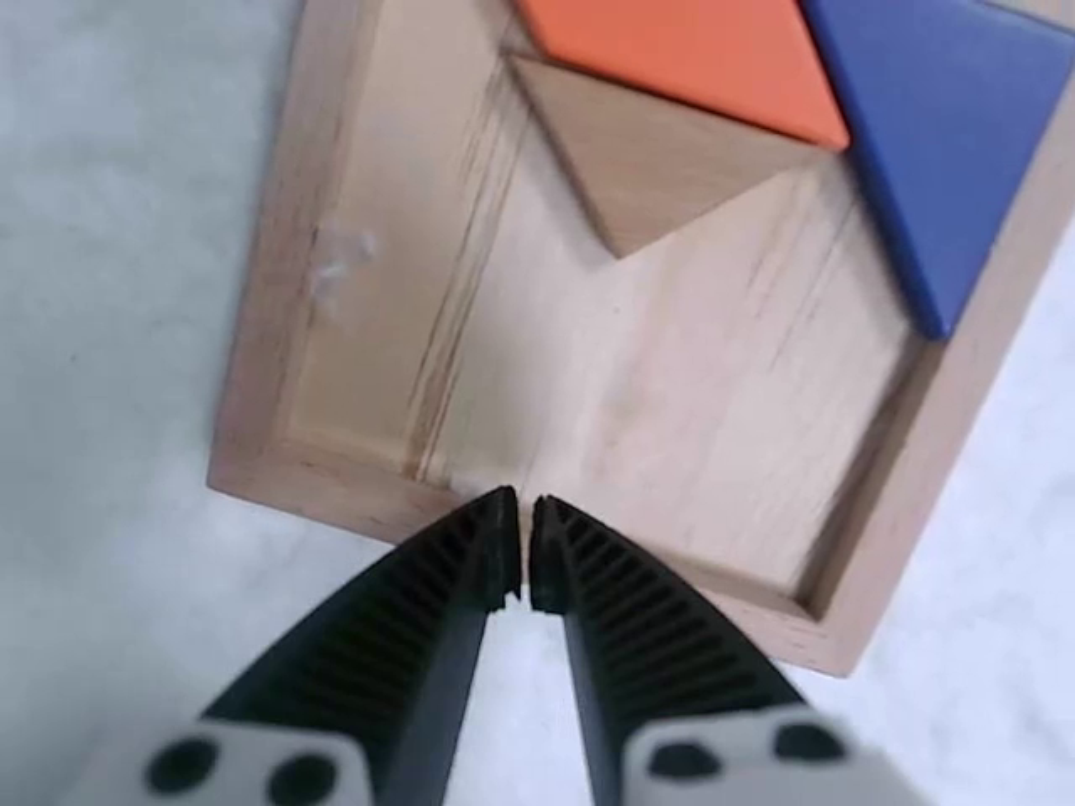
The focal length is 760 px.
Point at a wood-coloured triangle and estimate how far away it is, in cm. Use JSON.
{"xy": [647, 168], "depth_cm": 12.8}
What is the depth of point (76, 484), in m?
0.153
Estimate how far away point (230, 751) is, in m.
0.073
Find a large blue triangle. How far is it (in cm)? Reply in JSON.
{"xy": [941, 118], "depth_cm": 12.1}
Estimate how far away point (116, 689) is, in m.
0.165
